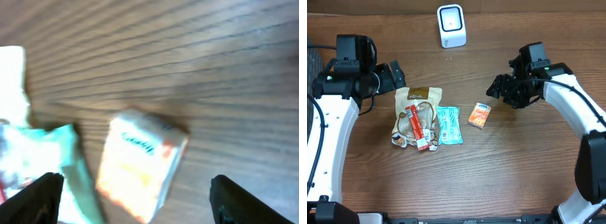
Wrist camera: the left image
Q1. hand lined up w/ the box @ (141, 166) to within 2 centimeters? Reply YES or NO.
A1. NO

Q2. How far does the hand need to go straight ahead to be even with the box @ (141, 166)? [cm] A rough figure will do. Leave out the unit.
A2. 6

